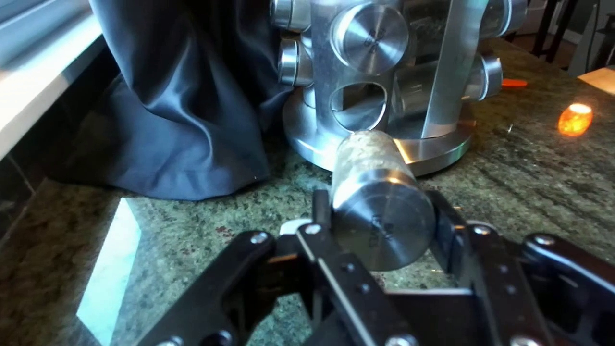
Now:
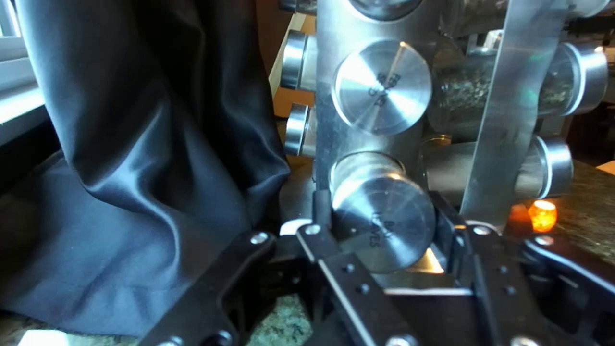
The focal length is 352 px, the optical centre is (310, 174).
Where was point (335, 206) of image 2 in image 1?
moved
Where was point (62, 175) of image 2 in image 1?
[124, 96]
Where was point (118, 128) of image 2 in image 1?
[160, 59]
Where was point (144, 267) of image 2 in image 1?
[192, 159]
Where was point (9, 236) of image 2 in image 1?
[100, 140]
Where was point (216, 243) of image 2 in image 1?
[236, 144]
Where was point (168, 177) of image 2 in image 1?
[201, 98]
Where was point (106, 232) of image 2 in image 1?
[162, 137]
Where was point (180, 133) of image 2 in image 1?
[206, 61]
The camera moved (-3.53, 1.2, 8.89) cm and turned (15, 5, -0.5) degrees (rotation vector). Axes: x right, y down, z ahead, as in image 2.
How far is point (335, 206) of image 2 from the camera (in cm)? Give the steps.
Same point in image 1: it moved, so can't triangulate
Depth ~ 14.6 cm
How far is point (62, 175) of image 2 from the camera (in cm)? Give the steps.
Same point in image 1: (124, 96)
Lens distortion: small
With the camera's turn undone = (124, 96) rotated by (-15, -5, 0.5) degrees = (88, 186)
Disparity in x = 88 - 62 = 26 px
Pixels from centre = 88 - 310 = -222 px
Depth = (focal length * move right - pixels from centre * move ahead) / disparity = (352 * (-3.53) - (-222) * 8.89) / 26 = (-1242.56 - (-1973.58)) / 26 = 731.02 / 26 = 28.1 cm
